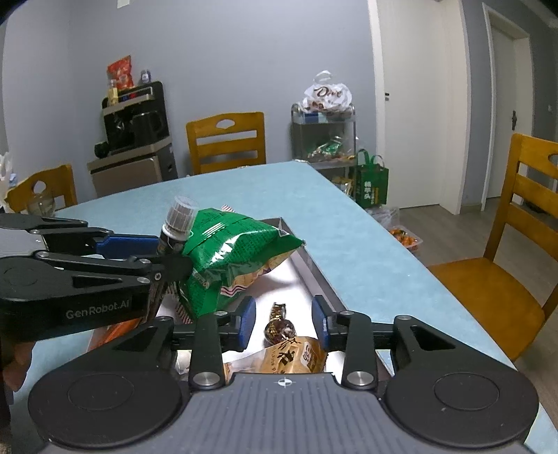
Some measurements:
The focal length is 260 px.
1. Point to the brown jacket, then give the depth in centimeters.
Not in the image.
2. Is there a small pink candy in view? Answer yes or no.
No.
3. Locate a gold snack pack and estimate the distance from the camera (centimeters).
(296, 356), 12.2 centimeters
